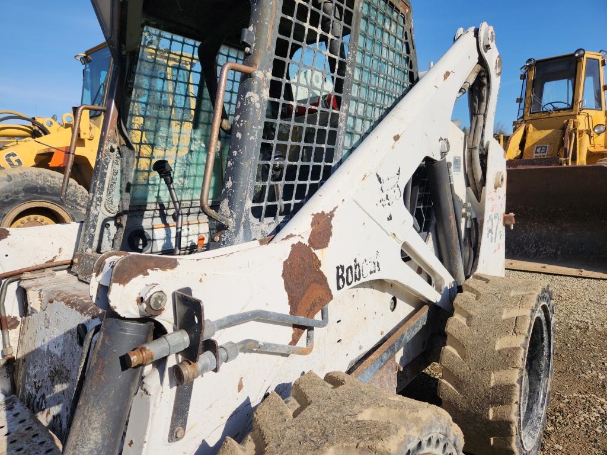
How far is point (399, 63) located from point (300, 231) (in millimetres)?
1299

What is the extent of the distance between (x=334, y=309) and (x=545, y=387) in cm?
151

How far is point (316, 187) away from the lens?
1861mm

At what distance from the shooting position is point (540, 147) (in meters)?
8.73

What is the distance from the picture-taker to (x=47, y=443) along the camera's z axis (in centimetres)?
161

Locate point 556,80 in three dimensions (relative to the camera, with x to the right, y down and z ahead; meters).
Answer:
(4.95, -2.87, 8.86)

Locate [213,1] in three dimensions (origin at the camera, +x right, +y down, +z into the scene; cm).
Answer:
(-44, -111, 223)

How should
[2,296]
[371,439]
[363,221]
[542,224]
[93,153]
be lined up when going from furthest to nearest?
[542,224]
[93,153]
[2,296]
[363,221]
[371,439]

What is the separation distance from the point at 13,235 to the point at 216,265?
147cm

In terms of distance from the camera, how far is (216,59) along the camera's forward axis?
2.60 meters

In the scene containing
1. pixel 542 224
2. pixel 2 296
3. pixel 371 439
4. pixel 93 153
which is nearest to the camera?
pixel 371 439

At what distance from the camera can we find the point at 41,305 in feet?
6.48

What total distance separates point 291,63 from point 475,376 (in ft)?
4.70

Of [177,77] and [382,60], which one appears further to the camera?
[177,77]

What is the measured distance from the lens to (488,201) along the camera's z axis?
282 centimetres

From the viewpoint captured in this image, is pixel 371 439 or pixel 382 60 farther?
pixel 382 60

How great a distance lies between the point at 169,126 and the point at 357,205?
1449 millimetres

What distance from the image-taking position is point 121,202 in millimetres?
2459

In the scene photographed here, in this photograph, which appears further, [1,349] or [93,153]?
[93,153]

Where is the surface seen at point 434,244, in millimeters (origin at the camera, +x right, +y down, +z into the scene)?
(768, 99, 2650)

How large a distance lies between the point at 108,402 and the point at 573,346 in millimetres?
3708

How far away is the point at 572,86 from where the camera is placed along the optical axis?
28.2ft

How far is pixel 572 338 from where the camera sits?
3.83 m
